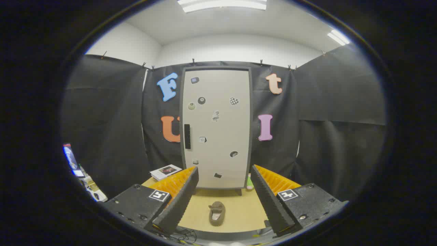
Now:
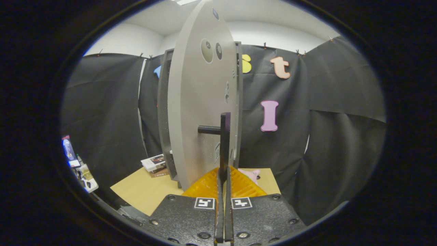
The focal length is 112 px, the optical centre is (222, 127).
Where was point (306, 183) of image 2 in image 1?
[302, 183]
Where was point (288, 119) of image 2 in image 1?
[281, 129]
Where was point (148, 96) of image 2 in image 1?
[151, 109]
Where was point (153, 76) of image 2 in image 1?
[156, 88]
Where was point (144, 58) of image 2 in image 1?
[146, 69]
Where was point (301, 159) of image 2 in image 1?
[294, 162]
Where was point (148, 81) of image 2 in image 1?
[151, 93]
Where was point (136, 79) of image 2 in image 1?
[139, 90]
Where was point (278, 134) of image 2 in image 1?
[273, 143]
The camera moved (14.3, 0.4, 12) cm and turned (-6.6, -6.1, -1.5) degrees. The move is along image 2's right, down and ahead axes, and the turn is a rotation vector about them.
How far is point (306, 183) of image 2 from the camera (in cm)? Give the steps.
Same point in image 1: (302, 183)
Lens distortion: too large to triangulate
Depth by eye ≈ 75.3 cm
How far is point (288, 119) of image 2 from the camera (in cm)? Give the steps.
Same point in image 1: (281, 129)
Lens distortion: too large to triangulate
Depth by eye ≈ 91.7 cm
